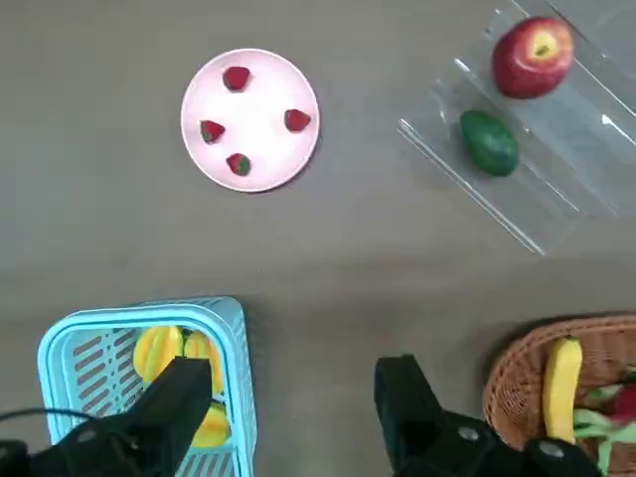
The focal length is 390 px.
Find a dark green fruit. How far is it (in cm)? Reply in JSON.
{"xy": [491, 143], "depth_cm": 47.7}
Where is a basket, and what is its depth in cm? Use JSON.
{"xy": [89, 377], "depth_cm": 49.8}
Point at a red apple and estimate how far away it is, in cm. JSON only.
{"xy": [533, 57], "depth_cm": 39.1}
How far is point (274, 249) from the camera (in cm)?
59.4
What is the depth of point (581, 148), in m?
0.55
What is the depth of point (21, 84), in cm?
57.6
